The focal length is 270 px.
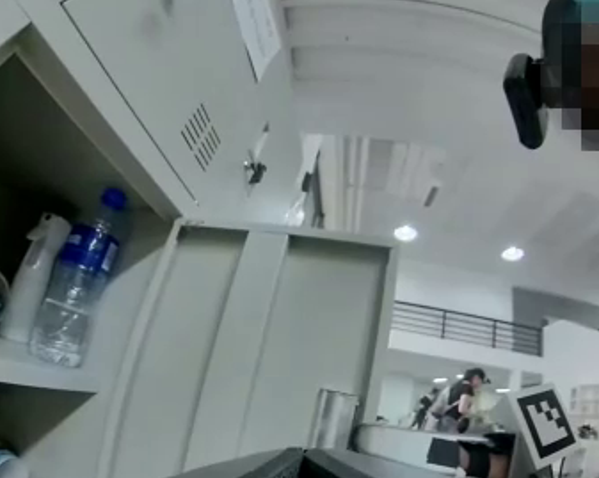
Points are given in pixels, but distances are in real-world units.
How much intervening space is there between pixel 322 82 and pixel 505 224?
14.267 feet

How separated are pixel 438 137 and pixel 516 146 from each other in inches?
18.93

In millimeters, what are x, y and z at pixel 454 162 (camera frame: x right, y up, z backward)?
(2235, 1222, -3772)

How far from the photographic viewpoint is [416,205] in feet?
15.78

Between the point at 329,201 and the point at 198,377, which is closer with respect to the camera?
the point at 198,377

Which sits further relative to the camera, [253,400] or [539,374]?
[539,374]

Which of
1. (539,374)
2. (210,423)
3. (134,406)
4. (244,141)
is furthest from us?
(539,374)

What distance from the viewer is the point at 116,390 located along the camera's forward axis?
0.21 m

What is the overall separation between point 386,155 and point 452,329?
162.66 inches

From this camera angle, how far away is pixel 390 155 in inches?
166.79

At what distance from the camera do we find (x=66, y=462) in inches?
7.28

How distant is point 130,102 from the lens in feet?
0.74

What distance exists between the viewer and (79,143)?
0.25 metres

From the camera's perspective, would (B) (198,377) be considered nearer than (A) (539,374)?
Yes

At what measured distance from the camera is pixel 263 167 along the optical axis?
0.46 m

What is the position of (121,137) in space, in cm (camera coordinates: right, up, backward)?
(-15.5, 9.8, -22.1)

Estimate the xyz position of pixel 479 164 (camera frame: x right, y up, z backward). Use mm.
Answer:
(2542, 1203, -3587)

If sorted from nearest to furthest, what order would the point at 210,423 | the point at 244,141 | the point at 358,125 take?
the point at 210,423
the point at 244,141
the point at 358,125

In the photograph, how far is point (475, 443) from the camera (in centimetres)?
13.4

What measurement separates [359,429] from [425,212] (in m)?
5.23

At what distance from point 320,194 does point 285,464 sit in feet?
17.12

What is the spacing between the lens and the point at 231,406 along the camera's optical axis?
20.1cm

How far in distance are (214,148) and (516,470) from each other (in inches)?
18.75
